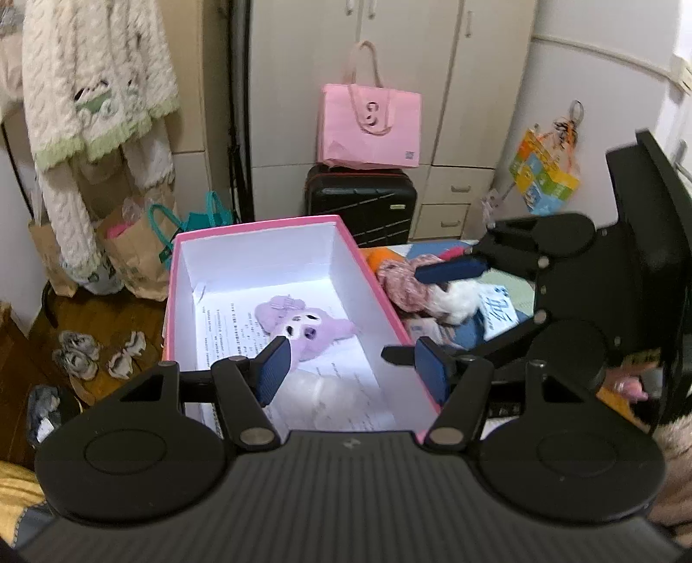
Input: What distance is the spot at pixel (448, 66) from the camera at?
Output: 36.3 in
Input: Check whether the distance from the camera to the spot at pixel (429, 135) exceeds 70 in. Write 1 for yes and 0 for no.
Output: 0
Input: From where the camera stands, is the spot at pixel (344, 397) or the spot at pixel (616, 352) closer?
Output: the spot at pixel (616, 352)
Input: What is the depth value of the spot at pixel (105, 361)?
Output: 34.9 in
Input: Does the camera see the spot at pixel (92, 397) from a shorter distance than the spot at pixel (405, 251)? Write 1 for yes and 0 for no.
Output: 0
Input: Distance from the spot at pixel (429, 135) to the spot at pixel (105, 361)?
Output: 57.4 in
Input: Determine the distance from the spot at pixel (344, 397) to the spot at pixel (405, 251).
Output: 12.1 in
